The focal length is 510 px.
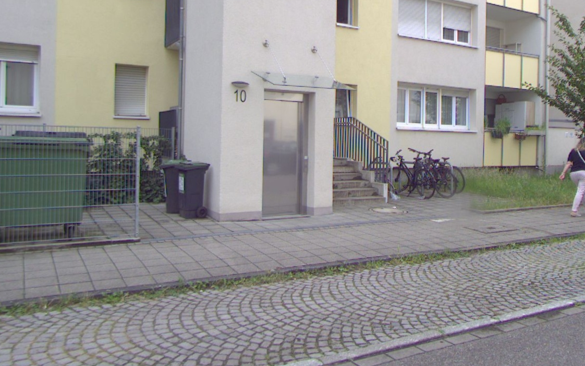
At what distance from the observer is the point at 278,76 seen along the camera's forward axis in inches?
365

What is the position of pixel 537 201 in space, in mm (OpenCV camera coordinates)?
(5637, 417, 11539)

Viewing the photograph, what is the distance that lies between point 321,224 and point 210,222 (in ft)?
7.04

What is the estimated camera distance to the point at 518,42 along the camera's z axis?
19.3m

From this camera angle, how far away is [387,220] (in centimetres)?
921

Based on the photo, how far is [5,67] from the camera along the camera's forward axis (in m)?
11.2

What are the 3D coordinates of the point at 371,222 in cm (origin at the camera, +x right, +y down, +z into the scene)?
(138, 65, 893)

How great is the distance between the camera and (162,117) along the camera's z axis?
11682 millimetres

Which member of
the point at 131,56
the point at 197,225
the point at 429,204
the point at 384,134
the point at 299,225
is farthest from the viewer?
the point at 384,134

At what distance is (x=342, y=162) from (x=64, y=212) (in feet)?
23.5

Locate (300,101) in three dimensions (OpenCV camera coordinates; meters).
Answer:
(0.16, -1.52, 9.88)

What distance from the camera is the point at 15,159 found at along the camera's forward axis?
22.0 feet

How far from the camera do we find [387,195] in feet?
39.8

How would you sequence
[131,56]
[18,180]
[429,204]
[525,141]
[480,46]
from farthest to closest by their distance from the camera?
1. [525,141]
2. [480,46]
3. [131,56]
4. [429,204]
5. [18,180]

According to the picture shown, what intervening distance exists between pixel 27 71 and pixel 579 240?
1134 cm

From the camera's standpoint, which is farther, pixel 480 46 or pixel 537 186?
pixel 480 46

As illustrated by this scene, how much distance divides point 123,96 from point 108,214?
4112 millimetres

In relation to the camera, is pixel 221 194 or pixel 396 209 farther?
pixel 396 209

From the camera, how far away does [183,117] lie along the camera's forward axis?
10493 mm

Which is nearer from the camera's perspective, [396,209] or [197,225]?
[197,225]

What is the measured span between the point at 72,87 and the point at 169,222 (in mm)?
4870

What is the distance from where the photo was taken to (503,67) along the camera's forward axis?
58.5 feet

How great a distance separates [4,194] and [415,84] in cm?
1263
